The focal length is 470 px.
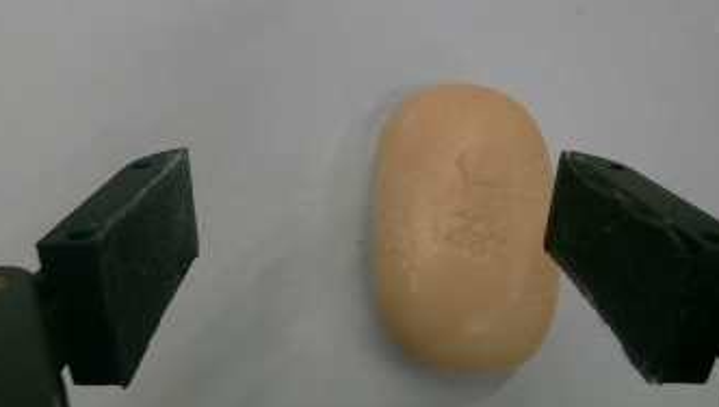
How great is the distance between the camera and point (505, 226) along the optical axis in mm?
139

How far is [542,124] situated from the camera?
17.8cm

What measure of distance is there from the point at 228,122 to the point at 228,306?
6.6 cm

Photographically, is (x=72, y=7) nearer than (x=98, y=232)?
No

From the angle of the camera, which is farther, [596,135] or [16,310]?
[596,135]

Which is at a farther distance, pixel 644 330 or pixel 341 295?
pixel 341 295

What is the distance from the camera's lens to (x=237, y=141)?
0.550 ft

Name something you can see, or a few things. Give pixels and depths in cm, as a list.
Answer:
- soap bar (462, 224): 13.8 cm

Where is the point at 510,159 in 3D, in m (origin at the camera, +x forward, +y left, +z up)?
(0.145, -0.046, 0.014)

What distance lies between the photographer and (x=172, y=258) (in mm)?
90

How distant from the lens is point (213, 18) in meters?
0.18

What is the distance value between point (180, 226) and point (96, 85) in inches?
4.31

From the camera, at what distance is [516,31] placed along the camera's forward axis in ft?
0.62

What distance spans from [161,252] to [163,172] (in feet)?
0.05

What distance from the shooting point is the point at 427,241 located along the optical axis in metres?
0.14

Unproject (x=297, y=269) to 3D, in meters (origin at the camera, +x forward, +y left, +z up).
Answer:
(0.157, 0.021, -0.022)

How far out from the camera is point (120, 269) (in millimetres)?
72

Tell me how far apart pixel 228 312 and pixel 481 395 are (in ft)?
0.28
